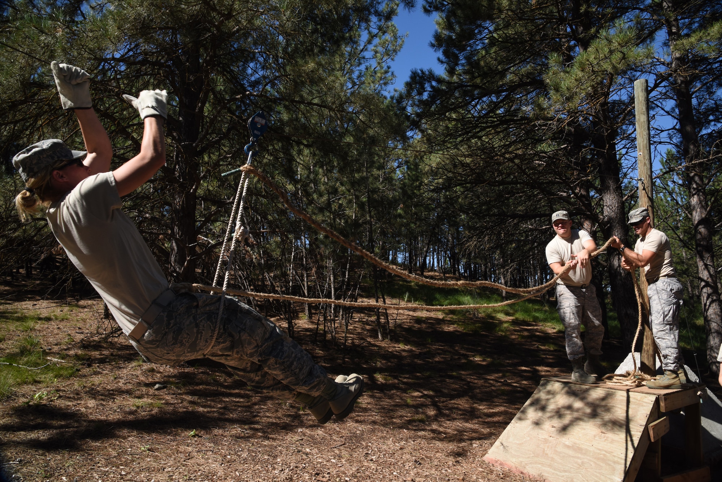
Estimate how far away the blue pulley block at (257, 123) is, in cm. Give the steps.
Edges: (252, 115), (262, 135)
Real size ≈ 12.5 cm
Apparent size = √((262 - 252)² + (135 - 115)²) = 22 px
Focal length ≈ 460 px
Depth = focal length · real size / apparent size = 460 · 12.5 / 22 = 261.4 cm
